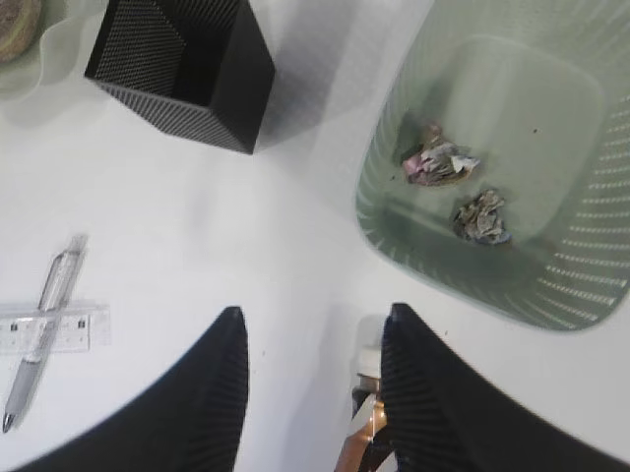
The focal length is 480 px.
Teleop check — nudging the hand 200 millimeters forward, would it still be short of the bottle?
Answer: Nope.
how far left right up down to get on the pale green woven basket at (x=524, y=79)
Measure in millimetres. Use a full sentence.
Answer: The horizontal and vertical correction to target the pale green woven basket is 156 millimeters to the right and 20 millimeters up.
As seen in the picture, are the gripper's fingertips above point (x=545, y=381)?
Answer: Yep.
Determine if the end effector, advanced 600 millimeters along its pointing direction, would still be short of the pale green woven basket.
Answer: Nope.
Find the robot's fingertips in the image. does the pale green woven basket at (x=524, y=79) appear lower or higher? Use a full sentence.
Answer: The pale green woven basket at (x=524, y=79) is higher in the image.
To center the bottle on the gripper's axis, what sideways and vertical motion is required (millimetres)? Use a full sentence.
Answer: For the TCP to aim directly at the bottle, the required in-plane correction is 35 millimeters to the right and 175 millimeters down.
